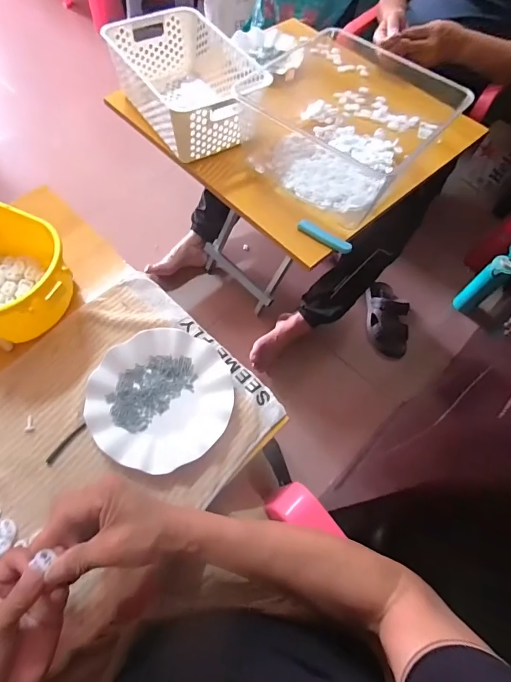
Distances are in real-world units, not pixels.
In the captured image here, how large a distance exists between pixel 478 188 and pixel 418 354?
76.4 cm

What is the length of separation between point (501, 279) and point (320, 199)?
68.7 centimetres

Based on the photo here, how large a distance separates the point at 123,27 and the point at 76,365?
27.37 inches

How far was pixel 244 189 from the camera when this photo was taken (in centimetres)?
70.5

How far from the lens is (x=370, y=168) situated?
0.74 meters

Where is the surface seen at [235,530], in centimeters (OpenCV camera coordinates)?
(-2.1, 18.6, 36.6)

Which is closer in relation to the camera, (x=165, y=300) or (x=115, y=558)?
(x=115, y=558)

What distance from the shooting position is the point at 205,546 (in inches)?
13.89

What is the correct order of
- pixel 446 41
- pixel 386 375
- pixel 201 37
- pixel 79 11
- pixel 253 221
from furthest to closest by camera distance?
pixel 79 11 > pixel 386 375 > pixel 446 41 > pixel 201 37 > pixel 253 221

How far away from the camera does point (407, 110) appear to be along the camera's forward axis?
87.3 cm

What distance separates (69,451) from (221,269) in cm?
85.8

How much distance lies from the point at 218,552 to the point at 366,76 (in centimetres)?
104.4

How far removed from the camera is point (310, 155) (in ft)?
2.48

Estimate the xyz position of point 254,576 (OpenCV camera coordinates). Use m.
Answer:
(-0.002, 0.228, 0.362)

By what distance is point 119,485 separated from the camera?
0.34 m

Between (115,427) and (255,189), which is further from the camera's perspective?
(255,189)

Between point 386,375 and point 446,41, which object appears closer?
point 446,41

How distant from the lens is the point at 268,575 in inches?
14.27

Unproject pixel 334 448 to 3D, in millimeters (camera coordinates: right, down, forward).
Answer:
(213, 297, 1044)

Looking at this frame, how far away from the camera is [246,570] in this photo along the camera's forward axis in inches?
14.20

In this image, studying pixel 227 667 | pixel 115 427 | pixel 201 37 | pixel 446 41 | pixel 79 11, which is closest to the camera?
pixel 227 667

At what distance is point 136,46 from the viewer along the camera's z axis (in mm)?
774

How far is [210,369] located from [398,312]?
79.9cm
